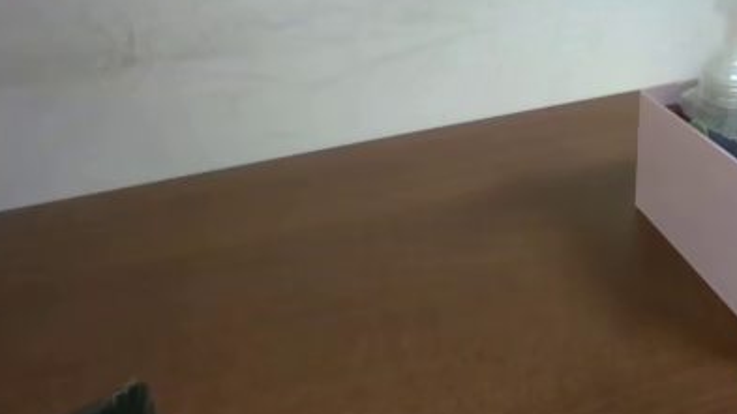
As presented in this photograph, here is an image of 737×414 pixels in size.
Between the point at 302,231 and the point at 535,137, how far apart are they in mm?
237

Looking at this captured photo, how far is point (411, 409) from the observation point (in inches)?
12.44

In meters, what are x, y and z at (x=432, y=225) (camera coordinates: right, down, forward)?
(0.050, 0.014, 0.466)

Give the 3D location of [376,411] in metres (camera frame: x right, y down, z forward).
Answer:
(0.005, 0.106, 0.322)

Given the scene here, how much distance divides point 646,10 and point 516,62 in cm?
15.0

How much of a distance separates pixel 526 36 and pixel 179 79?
1.116 feet

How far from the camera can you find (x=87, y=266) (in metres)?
0.516

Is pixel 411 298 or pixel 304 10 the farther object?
pixel 304 10

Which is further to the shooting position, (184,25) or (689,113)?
(184,25)

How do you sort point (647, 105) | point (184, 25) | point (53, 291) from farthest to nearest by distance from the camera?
point (184, 25)
point (53, 291)
point (647, 105)

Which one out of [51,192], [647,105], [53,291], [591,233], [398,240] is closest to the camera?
[647,105]

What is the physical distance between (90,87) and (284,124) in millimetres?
174

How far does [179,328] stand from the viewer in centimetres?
41.8

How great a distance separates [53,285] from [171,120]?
0.626ft

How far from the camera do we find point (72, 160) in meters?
0.627

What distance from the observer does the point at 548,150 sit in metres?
0.538

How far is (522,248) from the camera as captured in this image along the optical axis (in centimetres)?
41.7

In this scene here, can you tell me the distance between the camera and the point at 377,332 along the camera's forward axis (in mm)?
374

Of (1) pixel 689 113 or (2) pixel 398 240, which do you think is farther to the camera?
(2) pixel 398 240

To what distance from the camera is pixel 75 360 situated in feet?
1.352

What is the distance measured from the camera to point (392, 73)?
2.007ft

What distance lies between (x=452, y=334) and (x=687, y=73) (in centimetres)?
47.0

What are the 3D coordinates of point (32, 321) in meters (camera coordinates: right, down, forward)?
(-0.231, 0.080, 0.464)
